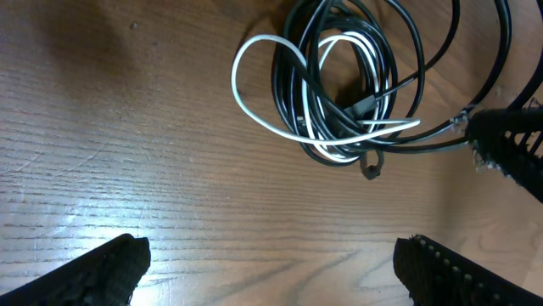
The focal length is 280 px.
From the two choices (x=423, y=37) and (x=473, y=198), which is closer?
(x=423, y=37)

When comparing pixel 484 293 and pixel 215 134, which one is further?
pixel 215 134

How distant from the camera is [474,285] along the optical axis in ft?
0.213

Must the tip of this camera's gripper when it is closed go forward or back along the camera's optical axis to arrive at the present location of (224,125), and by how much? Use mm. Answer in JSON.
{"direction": "forward", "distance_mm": 91}

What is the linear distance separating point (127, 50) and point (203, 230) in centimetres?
12.6

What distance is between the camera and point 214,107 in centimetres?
18.0

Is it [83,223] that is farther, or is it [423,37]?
[423,37]

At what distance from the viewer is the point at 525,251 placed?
654 mm

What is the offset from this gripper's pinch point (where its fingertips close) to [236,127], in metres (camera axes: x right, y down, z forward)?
(-0.025, -0.052, 0.096)

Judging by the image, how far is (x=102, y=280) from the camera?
0.076 m

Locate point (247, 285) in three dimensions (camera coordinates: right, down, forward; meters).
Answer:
(-0.022, 0.113, 0.235)

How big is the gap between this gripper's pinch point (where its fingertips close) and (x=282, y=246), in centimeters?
15.7

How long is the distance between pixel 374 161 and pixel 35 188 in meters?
0.261

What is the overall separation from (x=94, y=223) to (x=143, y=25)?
11.7 centimetres

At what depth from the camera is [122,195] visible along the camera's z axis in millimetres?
165

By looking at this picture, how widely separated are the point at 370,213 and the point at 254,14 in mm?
228

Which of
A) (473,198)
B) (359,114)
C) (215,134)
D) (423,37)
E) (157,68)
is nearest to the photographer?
(157,68)

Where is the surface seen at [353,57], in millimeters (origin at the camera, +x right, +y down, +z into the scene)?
(66, -79, 228)

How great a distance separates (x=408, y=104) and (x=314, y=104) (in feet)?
0.486

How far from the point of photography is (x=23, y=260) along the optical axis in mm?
148

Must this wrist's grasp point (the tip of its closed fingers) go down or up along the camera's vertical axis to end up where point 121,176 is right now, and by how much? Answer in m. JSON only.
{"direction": "up", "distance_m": 0.020}

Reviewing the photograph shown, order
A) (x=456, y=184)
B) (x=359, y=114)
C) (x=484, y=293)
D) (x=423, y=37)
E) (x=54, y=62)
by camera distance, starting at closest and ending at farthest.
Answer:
(x=484, y=293)
(x=54, y=62)
(x=359, y=114)
(x=423, y=37)
(x=456, y=184)

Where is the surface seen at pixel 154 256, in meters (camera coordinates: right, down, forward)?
(-0.080, 0.069, 0.185)

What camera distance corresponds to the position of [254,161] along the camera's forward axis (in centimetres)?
20.7

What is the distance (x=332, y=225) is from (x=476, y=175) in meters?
0.284

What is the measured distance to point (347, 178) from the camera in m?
0.264

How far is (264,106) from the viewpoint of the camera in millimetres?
198
